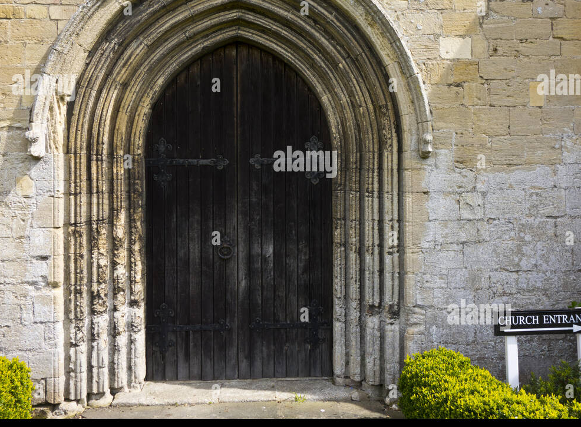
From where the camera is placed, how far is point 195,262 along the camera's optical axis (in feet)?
15.0

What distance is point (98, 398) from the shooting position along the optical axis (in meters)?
4.28

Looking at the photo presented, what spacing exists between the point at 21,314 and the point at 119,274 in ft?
2.55

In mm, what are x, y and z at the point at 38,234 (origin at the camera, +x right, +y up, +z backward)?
(-1994, -159, -4031)

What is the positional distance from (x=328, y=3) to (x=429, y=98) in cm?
118

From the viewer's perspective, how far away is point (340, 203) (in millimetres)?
4466

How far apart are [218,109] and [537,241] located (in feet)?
9.89

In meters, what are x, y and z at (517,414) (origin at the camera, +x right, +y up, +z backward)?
(1.40, -1.23, -3.09)

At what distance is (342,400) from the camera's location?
14.1 ft

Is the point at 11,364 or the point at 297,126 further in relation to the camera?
the point at 297,126

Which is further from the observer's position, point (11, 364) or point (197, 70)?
point (197, 70)

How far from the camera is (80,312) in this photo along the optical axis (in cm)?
416

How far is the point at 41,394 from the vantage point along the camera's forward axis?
13.4 ft

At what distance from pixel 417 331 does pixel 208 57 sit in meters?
3.03

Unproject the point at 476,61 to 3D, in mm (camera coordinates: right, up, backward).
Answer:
(1571, 1280, -4101)

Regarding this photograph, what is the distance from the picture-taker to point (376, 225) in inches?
167

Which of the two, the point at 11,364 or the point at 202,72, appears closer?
the point at 11,364

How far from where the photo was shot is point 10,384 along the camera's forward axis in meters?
3.63

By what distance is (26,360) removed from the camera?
4060 millimetres

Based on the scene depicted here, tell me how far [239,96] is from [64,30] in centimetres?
150
